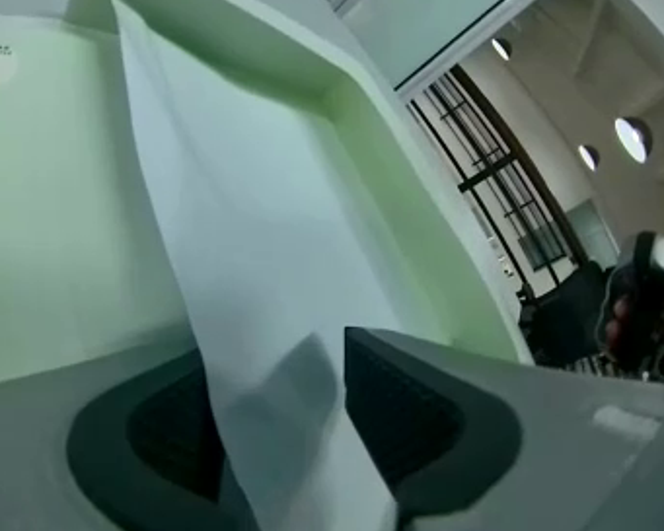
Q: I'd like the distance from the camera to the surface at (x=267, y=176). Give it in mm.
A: roughly 154 mm
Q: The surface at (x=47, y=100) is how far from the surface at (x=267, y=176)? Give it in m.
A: roughly 0.117 m
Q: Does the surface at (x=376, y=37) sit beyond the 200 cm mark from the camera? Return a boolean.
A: false
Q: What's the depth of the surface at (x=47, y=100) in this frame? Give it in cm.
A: roughly 8.0 cm
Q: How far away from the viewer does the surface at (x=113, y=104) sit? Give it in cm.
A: roughly 10.5 cm
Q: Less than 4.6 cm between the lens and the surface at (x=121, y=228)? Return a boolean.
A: false
